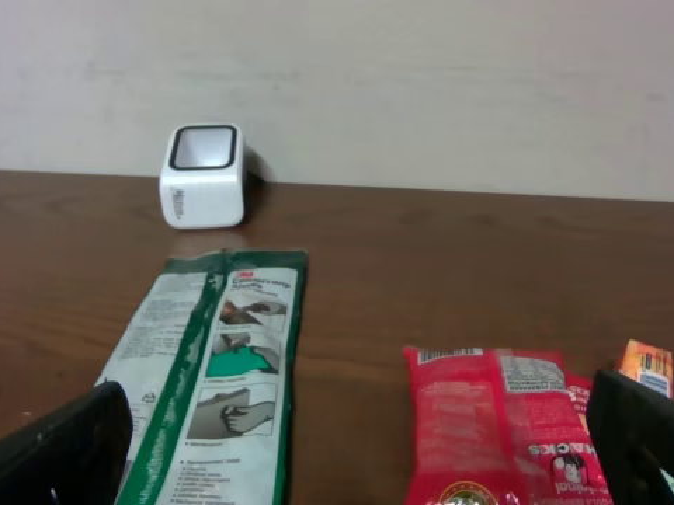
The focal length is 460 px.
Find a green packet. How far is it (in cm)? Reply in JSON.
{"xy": [202, 358], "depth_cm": 32.0}
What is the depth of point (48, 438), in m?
0.070
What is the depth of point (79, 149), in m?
0.628
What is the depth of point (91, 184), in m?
0.616
